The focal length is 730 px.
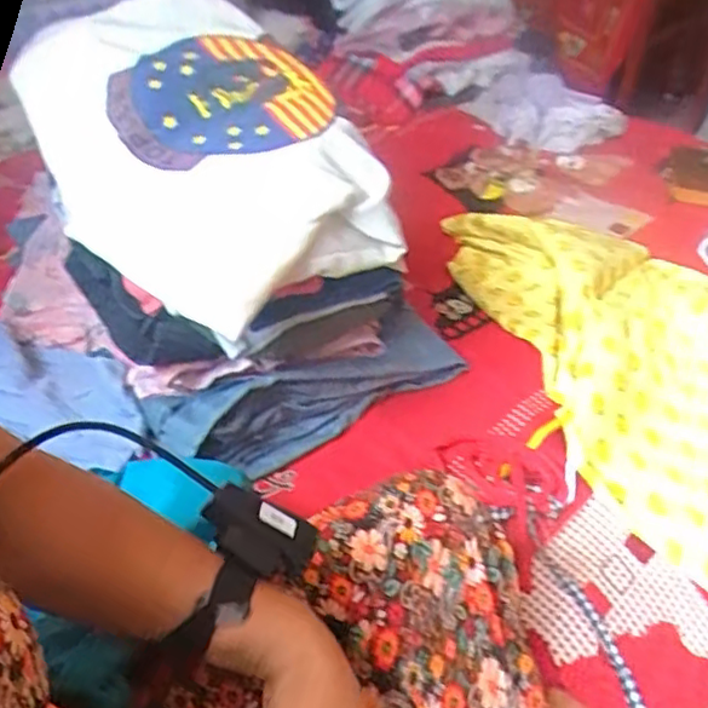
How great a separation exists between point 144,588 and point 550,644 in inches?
14.44

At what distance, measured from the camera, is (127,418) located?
30.66 inches

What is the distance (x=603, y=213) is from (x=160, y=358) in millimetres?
818

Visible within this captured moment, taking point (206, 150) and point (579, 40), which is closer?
point (206, 150)

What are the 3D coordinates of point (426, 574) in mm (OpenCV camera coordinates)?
(51, 153, 500)

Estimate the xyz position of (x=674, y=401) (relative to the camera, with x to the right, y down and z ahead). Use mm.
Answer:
(370, 55, 823)

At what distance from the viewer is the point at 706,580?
26.86 inches

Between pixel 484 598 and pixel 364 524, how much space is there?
0.325ft

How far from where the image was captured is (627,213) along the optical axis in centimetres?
119.0

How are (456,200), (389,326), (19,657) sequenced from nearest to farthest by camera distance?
(19,657) < (389,326) < (456,200)

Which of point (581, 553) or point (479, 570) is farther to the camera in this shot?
point (581, 553)

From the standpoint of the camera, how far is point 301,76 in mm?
789

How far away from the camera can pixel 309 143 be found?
0.71m

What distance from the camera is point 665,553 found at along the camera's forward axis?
2.260ft

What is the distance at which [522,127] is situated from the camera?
4.668 feet

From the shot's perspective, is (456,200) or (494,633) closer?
(494,633)

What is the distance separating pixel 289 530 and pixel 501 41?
1.42 meters

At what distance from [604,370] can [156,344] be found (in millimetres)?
478

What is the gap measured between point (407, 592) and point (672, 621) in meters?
0.32

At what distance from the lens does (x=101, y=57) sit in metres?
0.80

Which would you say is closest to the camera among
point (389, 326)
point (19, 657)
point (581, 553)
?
point (19, 657)

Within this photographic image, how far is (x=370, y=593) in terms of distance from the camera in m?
0.49

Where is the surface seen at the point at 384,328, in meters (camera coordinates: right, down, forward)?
(0.036, -0.030, 0.857)
